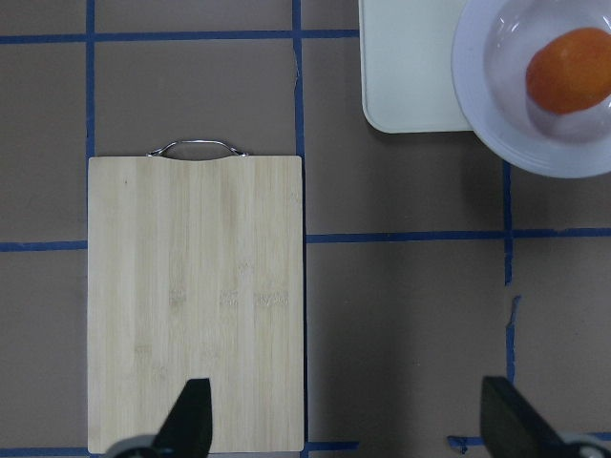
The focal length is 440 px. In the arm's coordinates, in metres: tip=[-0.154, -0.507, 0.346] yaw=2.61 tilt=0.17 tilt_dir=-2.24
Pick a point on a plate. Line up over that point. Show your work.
Plate: at (499, 35)
Spot straight below the gripper: (314, 298)
Error right in the image ≈ 0.184 m
Error up in the image ≈ 0.261 m
Image right, in the arm's axes = (cos(yaw), sin(yaw)) = (cos(2.61), sin(2.61)) = (-0.862, 0.507)
Image up, in the arm's axes = (-sin(yaw), cos(yaw)) = (-0.507, -0.862)
Move = error right × image right + error up × image up = 0.184 × (-0.862, 0.507) + 0.261 × (-0.507, -0.862) = (-0.291, -0.132) m
Goal = tip + move = (-0.154, -0.507) + (-0.291, -0.132) = (-0.445, -0.639) m
Distance to move = √((-0.291)² + (-0.132)²) = 0.320 m
Lined up to begin with (within 0.02 m)? 0.320 ≥ 0.02, so no
